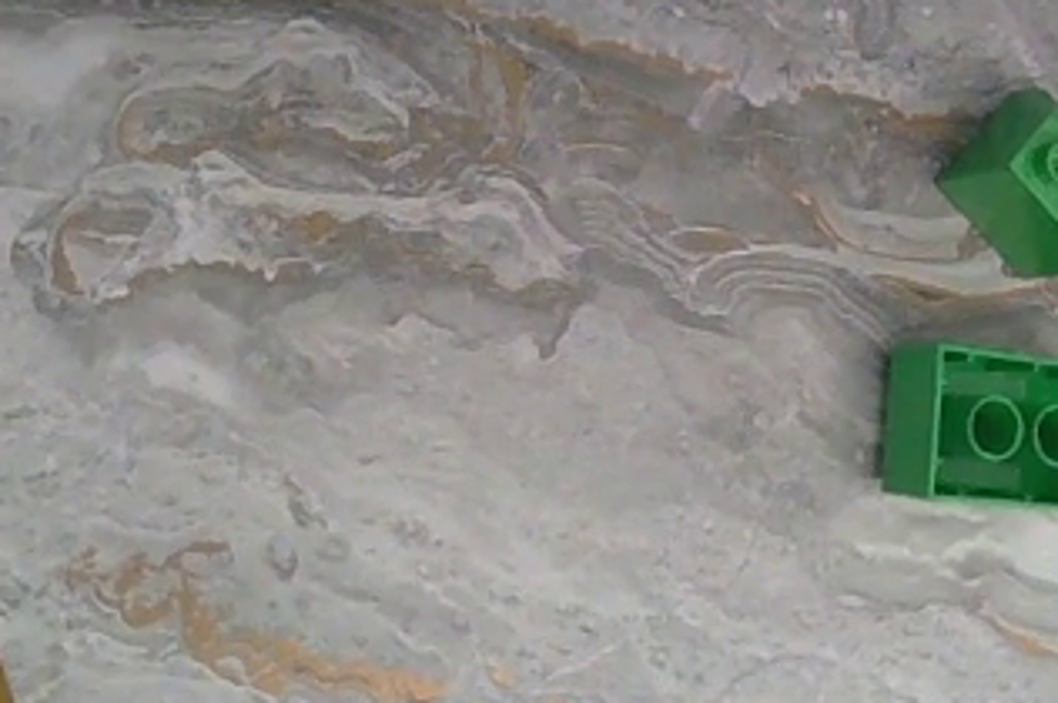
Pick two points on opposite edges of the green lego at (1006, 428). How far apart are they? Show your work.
Physical size: about 3.0 cm
Edge pixels: (1000, 501), (1012, 357)
Apparent size = sqrt((1012 - 1000)^2 + (501 - 357)^2) = 144 px
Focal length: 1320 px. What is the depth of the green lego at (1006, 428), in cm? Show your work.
Depth = focal length * physical size / apparent size = 1320 * 3.0 / 144 = 27.5 cm
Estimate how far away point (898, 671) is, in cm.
28.1
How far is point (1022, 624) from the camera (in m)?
0.292
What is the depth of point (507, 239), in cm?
26.4
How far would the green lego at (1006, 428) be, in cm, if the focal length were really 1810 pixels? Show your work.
Depth = focal length * physical size / apparent size = 1810 * 3.0 / 144 = 37.7 cm
